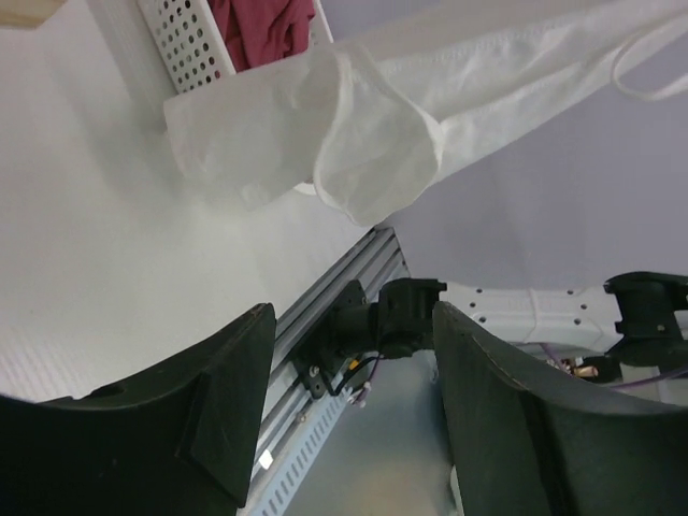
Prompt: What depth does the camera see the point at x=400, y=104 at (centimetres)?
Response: Somewhere near 22.6 centimetres.

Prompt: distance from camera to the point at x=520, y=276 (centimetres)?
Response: 75.4 centimetres.

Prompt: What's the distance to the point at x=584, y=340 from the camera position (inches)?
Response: I'd estimate 17.8 inches.

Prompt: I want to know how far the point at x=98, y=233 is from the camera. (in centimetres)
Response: It's 31.0 centimetres away.

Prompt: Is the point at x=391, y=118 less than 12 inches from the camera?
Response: Yes.

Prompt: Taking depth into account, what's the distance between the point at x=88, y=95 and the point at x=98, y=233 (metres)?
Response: ~0.112 metres

